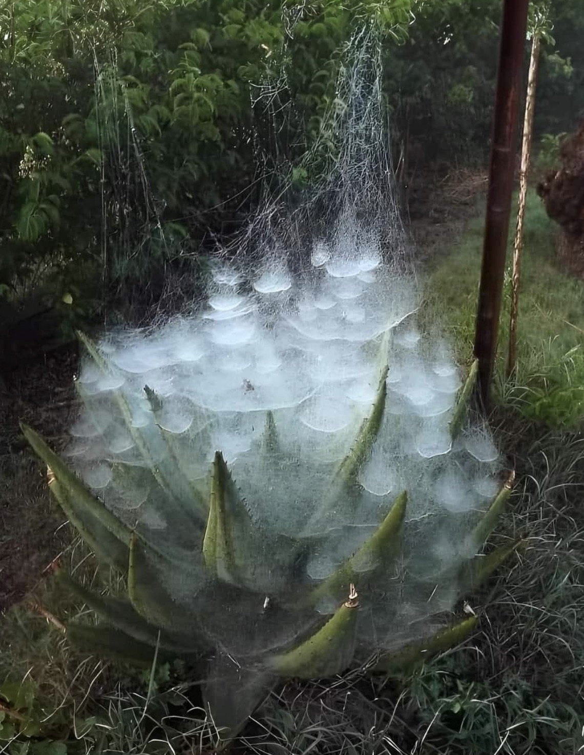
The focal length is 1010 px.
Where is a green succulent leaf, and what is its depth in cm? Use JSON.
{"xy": [124, 411], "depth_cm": 224.3}
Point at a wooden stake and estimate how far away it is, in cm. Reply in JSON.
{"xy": [522, 202], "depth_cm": 288.4}
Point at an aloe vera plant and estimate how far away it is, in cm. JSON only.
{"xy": [279, 485], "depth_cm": 214.5}
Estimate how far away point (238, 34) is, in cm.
232.6
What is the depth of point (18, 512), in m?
2.581
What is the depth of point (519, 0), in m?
2.187
